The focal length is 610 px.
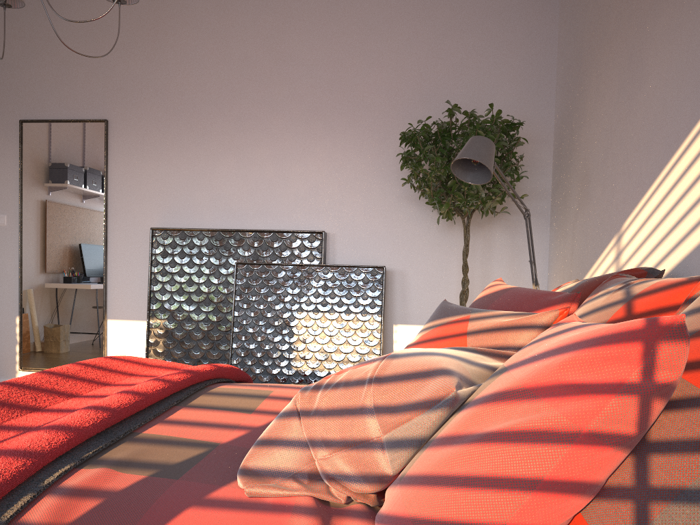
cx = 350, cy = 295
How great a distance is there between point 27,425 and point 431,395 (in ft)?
3.55

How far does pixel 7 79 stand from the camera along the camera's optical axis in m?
4.46

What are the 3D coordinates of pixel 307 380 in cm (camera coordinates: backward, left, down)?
(-400, 28, 56)

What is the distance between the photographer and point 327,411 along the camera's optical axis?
51.3 inches

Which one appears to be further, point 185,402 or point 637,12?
point 637,12

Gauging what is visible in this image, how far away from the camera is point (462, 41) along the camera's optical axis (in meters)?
4.02

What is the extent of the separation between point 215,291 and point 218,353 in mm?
428

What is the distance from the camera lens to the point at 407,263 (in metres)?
4.14

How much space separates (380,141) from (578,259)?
1611mm

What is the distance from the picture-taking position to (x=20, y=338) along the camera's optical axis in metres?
4.51

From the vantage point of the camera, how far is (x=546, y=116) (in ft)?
13.0

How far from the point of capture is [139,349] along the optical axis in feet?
14.5

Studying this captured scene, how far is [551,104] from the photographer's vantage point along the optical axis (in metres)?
3.97

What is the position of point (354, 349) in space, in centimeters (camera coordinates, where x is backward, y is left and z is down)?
(-398, -3, 35)

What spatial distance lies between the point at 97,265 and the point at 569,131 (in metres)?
3.33

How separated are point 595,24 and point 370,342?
7.21 ft

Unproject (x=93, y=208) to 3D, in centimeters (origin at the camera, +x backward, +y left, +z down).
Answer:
(-440, 186, -63)

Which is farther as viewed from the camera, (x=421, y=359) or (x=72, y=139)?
(x=72, y=139)

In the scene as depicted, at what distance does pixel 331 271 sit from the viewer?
4038 mm

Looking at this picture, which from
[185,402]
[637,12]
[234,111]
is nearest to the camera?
[185,402]

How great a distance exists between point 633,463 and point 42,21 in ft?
16.2

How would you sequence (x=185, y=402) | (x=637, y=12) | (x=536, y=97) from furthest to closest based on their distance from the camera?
1. (x=536, y=97)
2. (x=637, y=12)
3. (x=185, y=402)

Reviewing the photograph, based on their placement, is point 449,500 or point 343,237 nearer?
point 449,500
